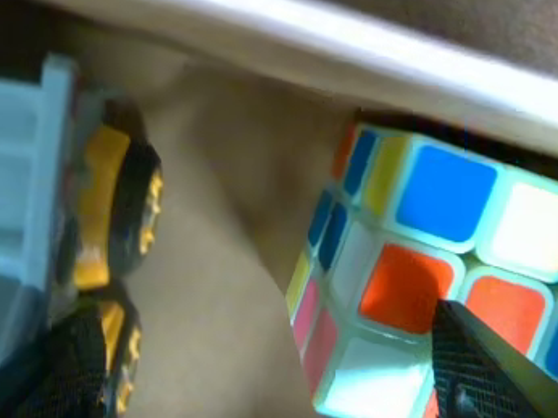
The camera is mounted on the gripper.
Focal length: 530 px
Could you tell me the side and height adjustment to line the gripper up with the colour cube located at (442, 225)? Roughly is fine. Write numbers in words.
right by thirty-seven millimetres, then up by thirteen millimetres
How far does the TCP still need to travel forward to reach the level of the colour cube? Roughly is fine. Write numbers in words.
sixteen millimetres
